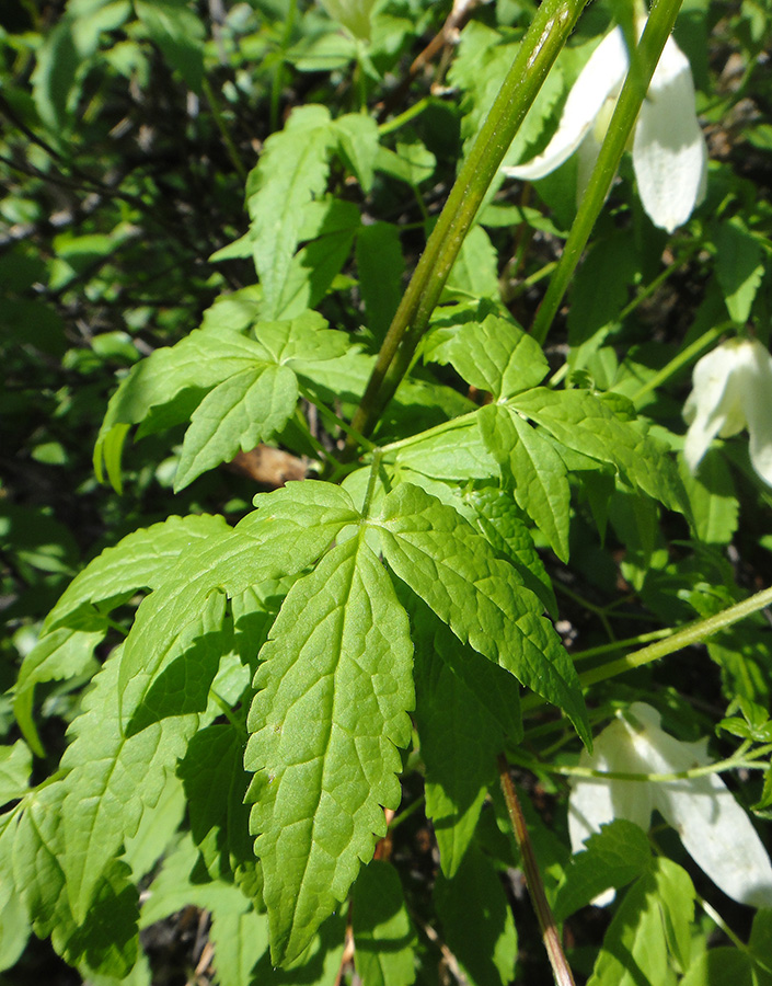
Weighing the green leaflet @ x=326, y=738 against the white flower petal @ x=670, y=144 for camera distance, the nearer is the green leaflet.
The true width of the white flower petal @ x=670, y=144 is 0.015 m.
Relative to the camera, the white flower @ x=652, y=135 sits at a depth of 0.179 m.
